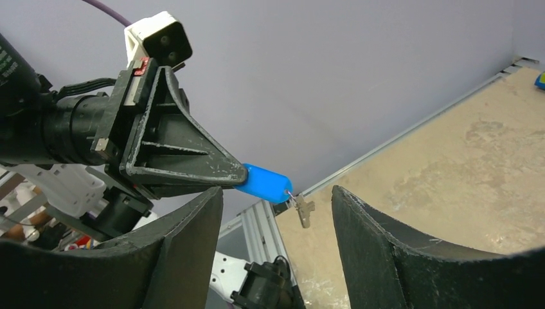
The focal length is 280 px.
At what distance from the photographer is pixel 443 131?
2.125 feet

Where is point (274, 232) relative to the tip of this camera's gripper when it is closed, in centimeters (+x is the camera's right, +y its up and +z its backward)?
(-0.5, -15.3, -53.4)

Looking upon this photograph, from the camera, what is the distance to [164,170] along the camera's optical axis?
0.196 metres

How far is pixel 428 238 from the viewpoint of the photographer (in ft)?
0.268

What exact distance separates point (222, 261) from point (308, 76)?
42.4 centimetres

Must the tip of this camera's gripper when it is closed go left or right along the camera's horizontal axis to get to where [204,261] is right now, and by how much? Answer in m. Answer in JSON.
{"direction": "left", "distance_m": 0.028}

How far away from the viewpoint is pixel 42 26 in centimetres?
49.3

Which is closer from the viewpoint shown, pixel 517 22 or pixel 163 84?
pixel 163 84

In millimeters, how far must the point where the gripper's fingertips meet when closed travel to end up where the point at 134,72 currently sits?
162

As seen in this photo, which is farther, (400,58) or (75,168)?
(400,58)

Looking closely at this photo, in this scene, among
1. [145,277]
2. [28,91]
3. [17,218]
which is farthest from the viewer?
[17,218]

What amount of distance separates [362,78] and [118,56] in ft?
1.725

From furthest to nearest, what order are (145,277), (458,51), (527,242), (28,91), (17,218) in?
(17,218) → (458,51) → (527,242) → (28,91) → (145,277)

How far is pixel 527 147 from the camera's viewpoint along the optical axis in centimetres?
52.6

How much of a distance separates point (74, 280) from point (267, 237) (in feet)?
2.164

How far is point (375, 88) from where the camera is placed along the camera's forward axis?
68.0 cm

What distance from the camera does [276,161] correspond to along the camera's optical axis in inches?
28.65

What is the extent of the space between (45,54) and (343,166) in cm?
70.8

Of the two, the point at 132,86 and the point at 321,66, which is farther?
the point at 321,66

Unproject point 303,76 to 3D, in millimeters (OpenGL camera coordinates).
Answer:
(58, 183, -628)

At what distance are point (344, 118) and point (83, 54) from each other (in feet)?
1.897

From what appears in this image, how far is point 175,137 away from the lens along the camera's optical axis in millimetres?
218

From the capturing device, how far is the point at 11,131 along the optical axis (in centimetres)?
21.3

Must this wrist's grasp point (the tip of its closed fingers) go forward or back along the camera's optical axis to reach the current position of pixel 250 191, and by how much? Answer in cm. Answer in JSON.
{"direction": "forward", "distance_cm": 5.5}

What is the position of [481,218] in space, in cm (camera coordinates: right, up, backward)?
(35.8, -10.5, -48.3)

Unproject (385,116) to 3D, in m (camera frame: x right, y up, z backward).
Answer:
(0.280, 0.110, -0.724)

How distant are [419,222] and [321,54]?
400mm
